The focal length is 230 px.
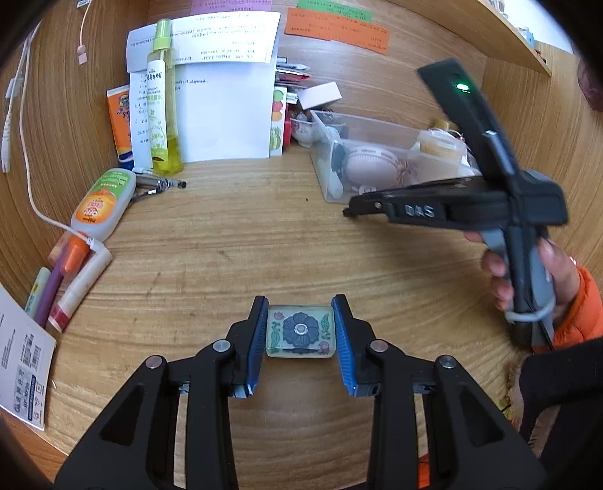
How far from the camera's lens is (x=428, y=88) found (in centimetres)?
9.5

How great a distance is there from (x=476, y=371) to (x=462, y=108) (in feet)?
0.565

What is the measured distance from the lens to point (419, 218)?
12.0 centimetres

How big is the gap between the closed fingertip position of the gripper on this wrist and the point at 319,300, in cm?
2.7

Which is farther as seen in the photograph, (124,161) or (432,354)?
(124,161)

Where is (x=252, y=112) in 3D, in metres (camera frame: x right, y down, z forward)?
(-0.068, -0.182, 0.281)

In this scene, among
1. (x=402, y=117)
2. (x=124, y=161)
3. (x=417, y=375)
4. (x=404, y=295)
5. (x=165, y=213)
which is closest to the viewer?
(x=417, y=375)

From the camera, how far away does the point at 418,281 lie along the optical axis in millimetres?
176

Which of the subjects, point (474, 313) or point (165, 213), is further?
point (165, 213)

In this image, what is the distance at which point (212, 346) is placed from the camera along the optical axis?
7.4cm

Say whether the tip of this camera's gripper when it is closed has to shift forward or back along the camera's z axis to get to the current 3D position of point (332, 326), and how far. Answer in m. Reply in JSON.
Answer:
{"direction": "back", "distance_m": 0.019}

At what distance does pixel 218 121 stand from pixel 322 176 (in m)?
0.172

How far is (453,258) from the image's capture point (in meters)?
0.203

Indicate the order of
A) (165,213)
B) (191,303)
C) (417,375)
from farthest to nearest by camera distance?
(165,213) > (191,303) > (417,375)

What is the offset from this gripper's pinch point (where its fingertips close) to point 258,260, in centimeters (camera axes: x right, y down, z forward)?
(-3.3, -2.2, 4.6)

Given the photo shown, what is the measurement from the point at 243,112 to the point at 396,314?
304 millimetres

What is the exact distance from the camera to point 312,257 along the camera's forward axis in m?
0.185

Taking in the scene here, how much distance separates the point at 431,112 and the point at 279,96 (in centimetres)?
39.7

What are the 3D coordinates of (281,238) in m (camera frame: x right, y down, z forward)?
(-0.017, -0.004, 0.198)

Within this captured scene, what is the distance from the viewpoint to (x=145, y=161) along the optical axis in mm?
266

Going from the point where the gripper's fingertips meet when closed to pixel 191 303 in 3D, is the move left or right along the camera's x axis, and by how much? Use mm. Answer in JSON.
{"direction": "left", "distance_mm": 73}

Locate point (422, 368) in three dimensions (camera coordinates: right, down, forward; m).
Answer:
(0.044, 0.046, 0.067)

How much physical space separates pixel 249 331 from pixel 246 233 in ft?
0.399

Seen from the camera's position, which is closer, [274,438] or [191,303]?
[274,438]

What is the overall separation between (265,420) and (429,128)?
2.065 feet

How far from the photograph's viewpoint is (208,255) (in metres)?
0.173

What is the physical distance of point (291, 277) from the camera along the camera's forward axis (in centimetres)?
16.7
